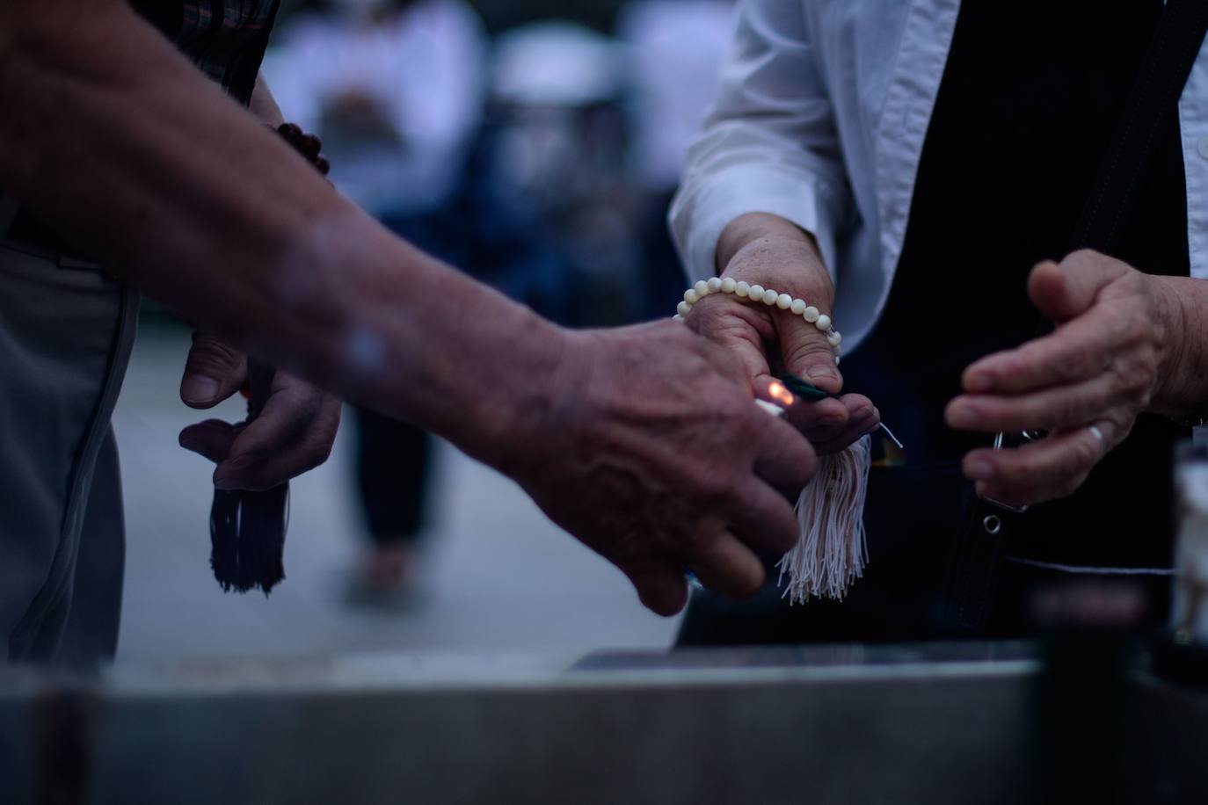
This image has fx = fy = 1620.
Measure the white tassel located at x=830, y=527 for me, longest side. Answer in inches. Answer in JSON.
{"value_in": 3.6}
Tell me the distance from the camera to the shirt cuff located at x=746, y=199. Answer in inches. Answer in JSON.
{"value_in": 38.3}
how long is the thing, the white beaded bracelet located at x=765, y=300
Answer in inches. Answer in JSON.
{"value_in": 3.4}
